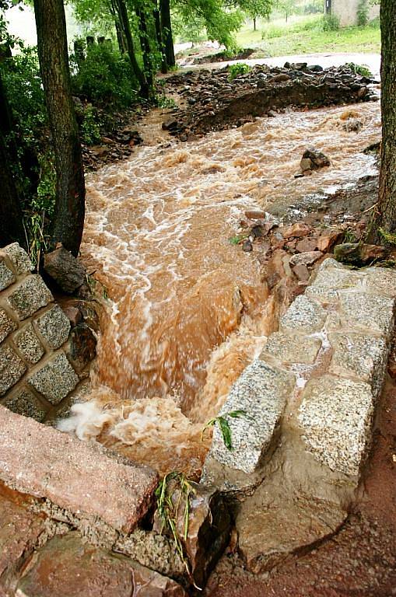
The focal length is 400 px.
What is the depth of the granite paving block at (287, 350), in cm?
246.3
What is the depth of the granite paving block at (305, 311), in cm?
270.9
